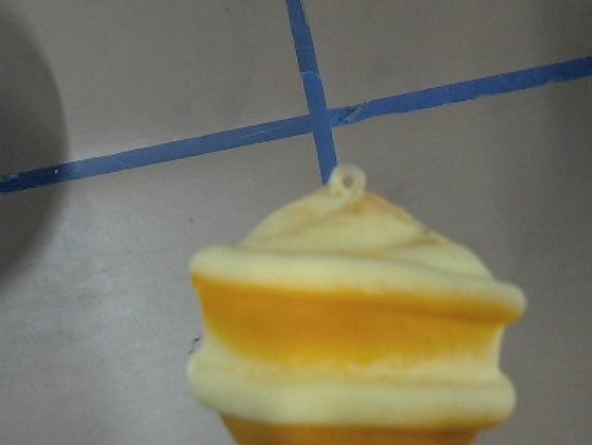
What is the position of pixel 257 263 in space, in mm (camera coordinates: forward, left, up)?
(106, 6, -7)

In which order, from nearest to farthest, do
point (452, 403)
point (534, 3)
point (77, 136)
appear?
point (452, 403) < point (534, 3) < point (77, 136)

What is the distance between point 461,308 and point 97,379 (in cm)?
33.3

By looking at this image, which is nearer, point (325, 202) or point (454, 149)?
point (325, 202)

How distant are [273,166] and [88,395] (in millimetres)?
177

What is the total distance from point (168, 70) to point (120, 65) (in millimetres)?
26

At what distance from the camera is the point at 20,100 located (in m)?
0.37

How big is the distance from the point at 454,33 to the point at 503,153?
0.07 m

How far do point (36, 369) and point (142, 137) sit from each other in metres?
0.15

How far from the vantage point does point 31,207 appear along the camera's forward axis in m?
0.38

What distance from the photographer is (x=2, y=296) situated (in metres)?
0.39

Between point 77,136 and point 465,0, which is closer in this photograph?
point 465,0

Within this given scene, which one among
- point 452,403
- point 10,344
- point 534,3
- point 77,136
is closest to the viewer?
point 452,403

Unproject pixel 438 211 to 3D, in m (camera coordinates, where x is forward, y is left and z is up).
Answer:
(0.368, -0.078, 0.006)

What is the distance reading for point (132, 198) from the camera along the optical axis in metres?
0.38

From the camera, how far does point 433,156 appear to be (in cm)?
36.4

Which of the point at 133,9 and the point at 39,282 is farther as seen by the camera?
the point at 39,282

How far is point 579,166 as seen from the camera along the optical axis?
360 millimetres

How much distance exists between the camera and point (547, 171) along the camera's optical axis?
36.1 cm

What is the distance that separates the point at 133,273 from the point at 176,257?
27mm

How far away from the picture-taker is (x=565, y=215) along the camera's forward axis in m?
0.36

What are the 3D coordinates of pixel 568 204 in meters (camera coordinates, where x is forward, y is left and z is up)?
(0.363, -0.146, 0.010)

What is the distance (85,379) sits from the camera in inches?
15.68
